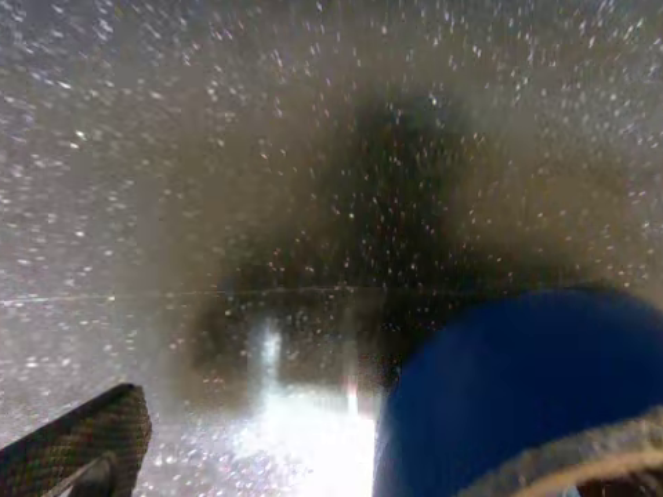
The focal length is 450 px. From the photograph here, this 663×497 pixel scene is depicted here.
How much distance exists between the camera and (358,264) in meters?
0.11

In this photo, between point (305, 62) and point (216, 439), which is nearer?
point (305, 62)

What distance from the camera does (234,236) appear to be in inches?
4.39

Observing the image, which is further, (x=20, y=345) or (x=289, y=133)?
(x=20, y=345)

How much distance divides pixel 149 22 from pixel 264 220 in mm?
51

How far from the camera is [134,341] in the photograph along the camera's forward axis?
12.1 cm

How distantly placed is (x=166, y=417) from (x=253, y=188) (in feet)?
0.22

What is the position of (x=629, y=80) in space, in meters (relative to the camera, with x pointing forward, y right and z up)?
(0.092, 0.063, 0.035)

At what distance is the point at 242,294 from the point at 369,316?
0.03m

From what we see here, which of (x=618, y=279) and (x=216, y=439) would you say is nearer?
(x=618, y=279)

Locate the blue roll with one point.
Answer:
(565,394)

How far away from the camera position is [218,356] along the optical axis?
118 mm

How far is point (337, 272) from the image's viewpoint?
0.11m

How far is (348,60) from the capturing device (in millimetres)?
100

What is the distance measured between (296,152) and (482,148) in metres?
0.04

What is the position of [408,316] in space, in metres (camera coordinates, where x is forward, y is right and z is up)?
(0.109, 0.019, -0.017)

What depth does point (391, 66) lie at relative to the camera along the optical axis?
0.10 meters

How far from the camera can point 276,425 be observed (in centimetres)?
11.9
